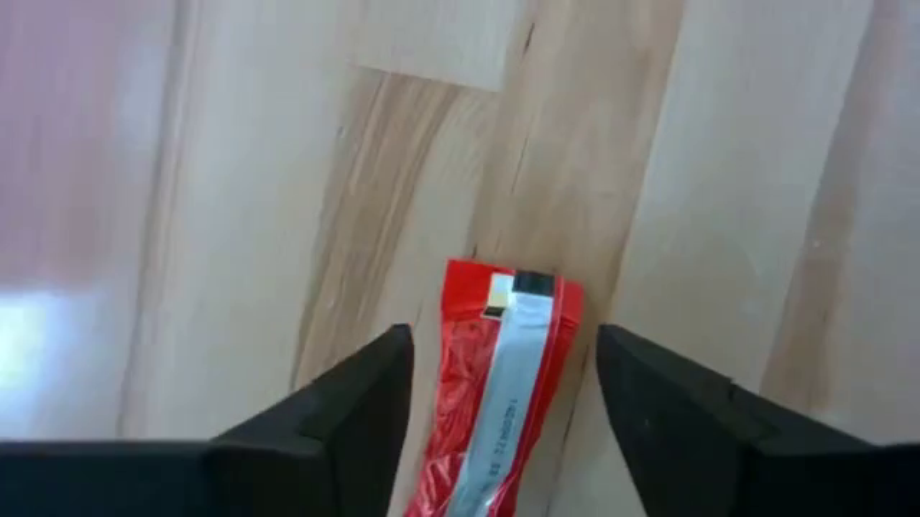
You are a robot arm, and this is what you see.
Query: Report fingertip-to-red candy near <495, 388> range.
Result: 12 mm
